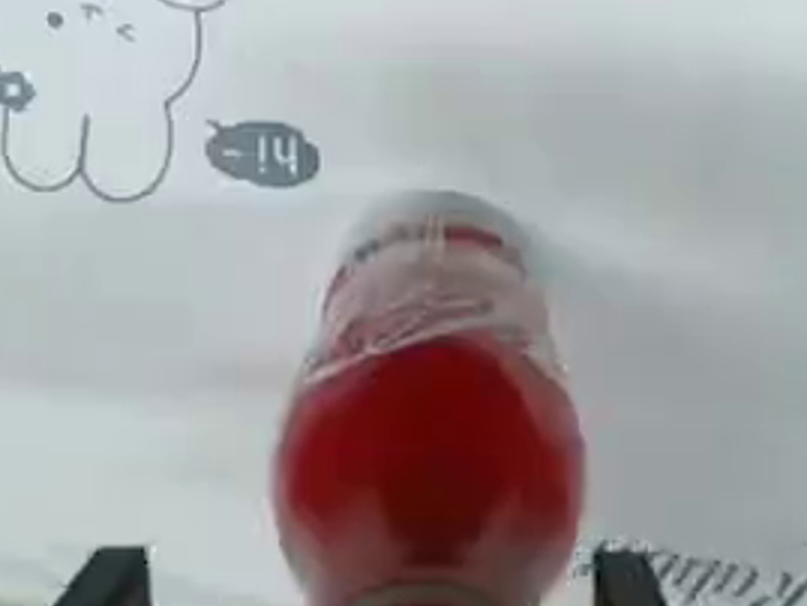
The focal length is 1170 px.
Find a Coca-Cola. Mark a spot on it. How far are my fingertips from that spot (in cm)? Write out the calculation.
Where the fingertips would meet: pixel (375, 598), depth ≈ 15.6 cm
Coca-Cola: pixel (430, 475), depth ≈ 16.2 cm
Ahead = object depth - fingertip depth = 16.2 - 15.6 = 0.6 cm
Right of the fingertips ≈ 0.7 cm
Down from the fingertips ≈ -1.5 cm
Total distance = √(ahead² + right² + down²) = √(0.6² + 0.7² + (-1.5)²) = 1.8 cm
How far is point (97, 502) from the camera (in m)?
0.31
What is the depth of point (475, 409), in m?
0.17
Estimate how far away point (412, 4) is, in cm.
28.1
